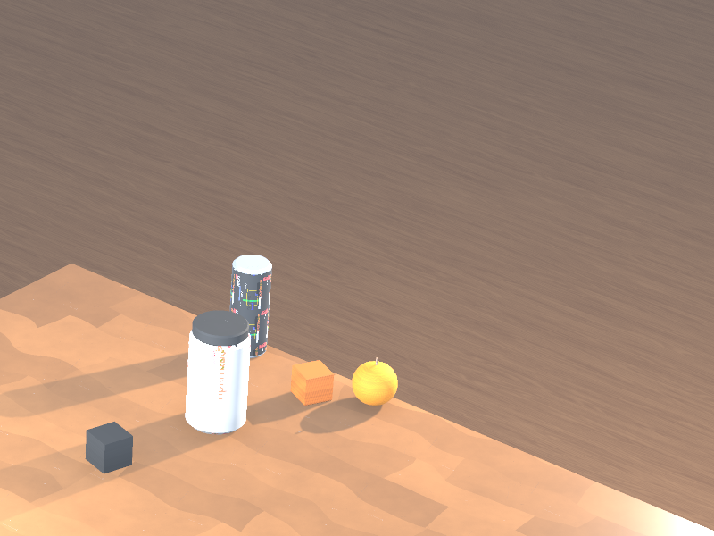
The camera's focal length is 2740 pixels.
(1) How far is the cube seen at column 311, row 382 from me, looking through this camera? Roughly is fine. Tell me briefly.
Solution: About 12 feet from the camera.
(2) How far is the can seen at column 253, row 297 from me, looking through this camera? Roughly is fine. Tell me briefly.
Solution: About 12 feet from the camera.
(3) How far is the spot at pixel column 427, row 201 from me, looking through this camera? Roughly is fine. Tell me briefly.
Solution: About 21 feet from the camera.
(4) How far is the spot at pixel column 253, row 339 from me, looking through this camera? Roughly is fine. Tell me briefly.
Solution: About 12 feet from the camera.
(5) How far is the spot at pixel column 238, row 310 from me, looking through this camera? Roughly is fine. Tell me briefly.
Solution: About 12 feet from the camera.
(6) How far is the jar seen at column 218, row 372 from me, looking through this camera? Roughly is fine. Tell me briefly.
Solution: About 11 feet from the camera.
